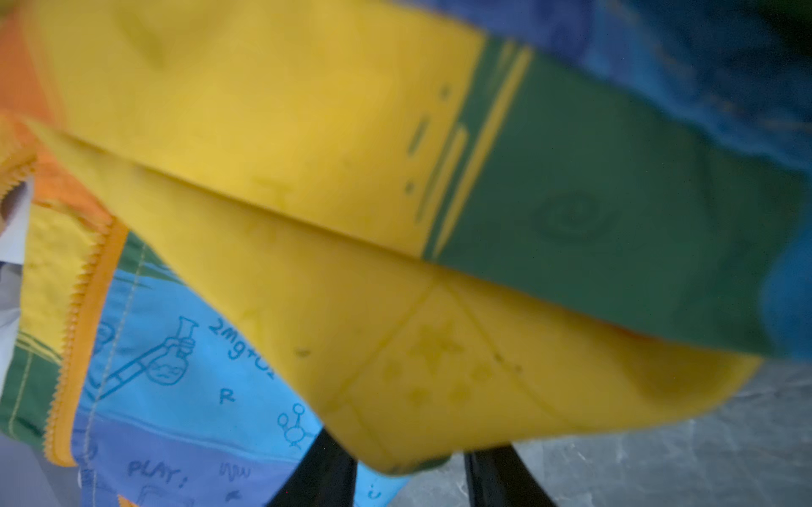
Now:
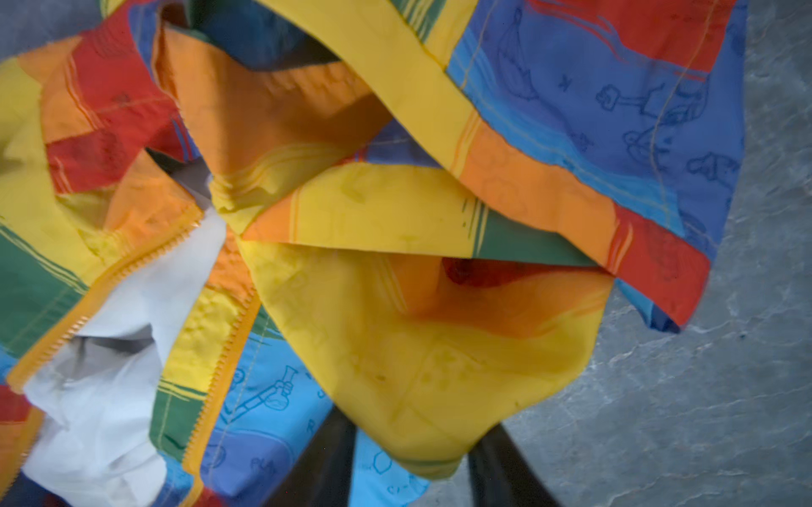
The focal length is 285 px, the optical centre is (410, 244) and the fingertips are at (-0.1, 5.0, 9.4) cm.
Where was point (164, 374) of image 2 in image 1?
[22, 324]
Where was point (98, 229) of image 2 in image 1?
out of view
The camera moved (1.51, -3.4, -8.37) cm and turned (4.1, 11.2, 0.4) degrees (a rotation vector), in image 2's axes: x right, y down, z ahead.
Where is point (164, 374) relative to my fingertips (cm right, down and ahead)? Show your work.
Same point in image 1: (22, 324)
Lens distortion: small
With the camera's turn undone = (22, 324) rotated by (-4.1, -11.2, -0.4) degrees = (-216, 388)
Disparity in x = -216 - 164 = -380 px
Pixels from centre = -216 - 410 = -626 px
Depth = (focal length * move right - pixels from centre * move ahead) / disparity = (285 * 1.51 - (-626) * (-8.37)) / (-380) = (430.35 - 5239.62) / (-380) = -4809.27 / (-380) = 12.7 cm
Right of the camera ≈ -11.0 cm
Down from the camera ≈ 5.4 cm
From the fingertips = (right, down, depth) - fingertips = (-11.0, 5.4, 12.7) - (-0.1, 5.0, 9.4) = (-10.9, 0.4, 3.3) cm
Between the fingers? no
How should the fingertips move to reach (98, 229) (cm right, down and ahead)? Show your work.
Same point in image 1: out of view, so can't triangulate
Depth by eye ≈ 13.7 cm
Right of the camera = (x - centre x) * depth / focal length = (98 - 410) * 13.7 / 285 = -15.0 cm
Down from the camera = (y - centre y) * depth / focal length = (229 - 244) * 13.7 / 285 = -0.7 cm
From the fingertips = (right, down, depth) - fingertips = (-15.0, -0.7, 13.7) - (-0.1, 5.0, 9.4) = (-14.9, -5.7, 4.3) cm
Between the fingers? no
